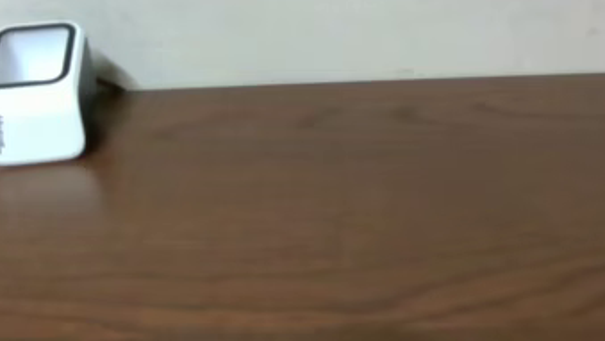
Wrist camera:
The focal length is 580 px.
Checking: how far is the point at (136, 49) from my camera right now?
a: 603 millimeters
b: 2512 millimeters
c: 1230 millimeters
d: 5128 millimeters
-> a
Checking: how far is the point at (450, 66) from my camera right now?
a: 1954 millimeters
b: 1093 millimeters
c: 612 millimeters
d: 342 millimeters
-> c
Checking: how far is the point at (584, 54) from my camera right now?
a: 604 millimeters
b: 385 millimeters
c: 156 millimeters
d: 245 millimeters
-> a
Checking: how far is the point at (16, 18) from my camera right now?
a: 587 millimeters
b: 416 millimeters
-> a
